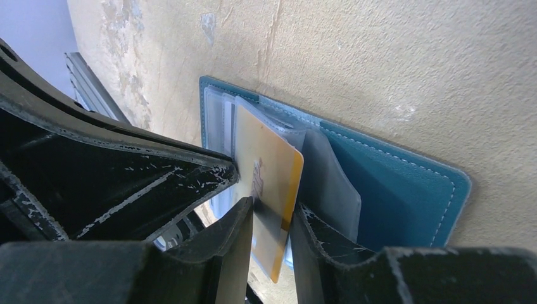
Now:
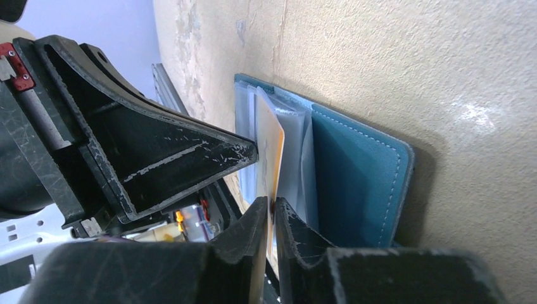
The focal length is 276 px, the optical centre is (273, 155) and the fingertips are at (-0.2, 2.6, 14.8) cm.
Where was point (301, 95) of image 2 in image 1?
[298, 108]
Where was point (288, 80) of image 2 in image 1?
[280, 89]
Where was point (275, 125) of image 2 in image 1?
[280, 145]
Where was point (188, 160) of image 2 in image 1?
[158, 192]
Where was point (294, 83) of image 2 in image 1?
[288, 93]
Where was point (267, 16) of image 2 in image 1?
[251, 14]
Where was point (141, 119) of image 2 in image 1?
[93, 151]
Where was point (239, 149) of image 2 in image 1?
[218, 171]
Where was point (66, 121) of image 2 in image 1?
out of view
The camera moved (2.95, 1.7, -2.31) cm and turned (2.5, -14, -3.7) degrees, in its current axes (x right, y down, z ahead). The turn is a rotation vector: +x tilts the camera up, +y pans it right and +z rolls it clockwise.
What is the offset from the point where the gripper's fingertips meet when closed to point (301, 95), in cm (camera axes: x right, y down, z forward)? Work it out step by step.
Match in image 1: (298, 108)
Lens distortion: small
Corrected for the turn = (298, 108) rotated by (-2.5, 14, 3.7) degrees = (371, 122)
Shift in x = 371 - 301 = 70 px
Pixels from centre = 371 - 273 = 98 px
Depth = (focal length * move right - pixels from centre * move ahead) / shift = (276 * 2.95 - 98 * (-2.31)) / 70 = (814.2 - (-226.38)) / 70 = 1040.58 / 70 = 14.9 cm
Right of the camera = (x - centre x) * depth / focal length = (301 - 273) * 14.9 / 276 = 1.5 cm
Down from the camera = (y - centre y) * depth / focal length = (95 - 155) * 14.9 / 276 = -3.2 cm
From the fingertips = (right, down, depth) - fingertips = (1.5, -3.2, 14.9) - (-0.2, 2.6, 14.8) = (1.7, -5.8, 0.1) cm
Between the fingers? no
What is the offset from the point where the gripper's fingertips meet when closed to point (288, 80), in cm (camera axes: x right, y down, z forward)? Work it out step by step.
Match in image 1: (280, 89)
Lens distortion: small
Corrected for the turn = (280, 89) rotated by (-2.5, 14, 3.7) degrees = (353, 102)
Shift in x = 353 - 288 = 65 px
Pixels from centre = 353 - 273 = 80 px
Depth = (focal length * move right - pixels from centre * move ahead) / shift = (276 * 2.95 - 80 * (-2.31)) / 65 = (814.2 - (-184.8)) / 65 = 999 / 65 = 15.4 cm
Right of the camera = (x - centre x) * depth / focal length = (288 - 273) * 15.4 / 276 = 0.8 cm
Down from the camera = (y - centre y) * depth / focal length = (80 - 155) * 15.4 / 276 = -4.2 cm
From the fingertips = (right, down, depth) - fingertips = (0.8, -4.2, 15.4) - (-0.2, 2.6, 14.8) = (1.0, -6.8, 0.6) cm
Between the fingers? no
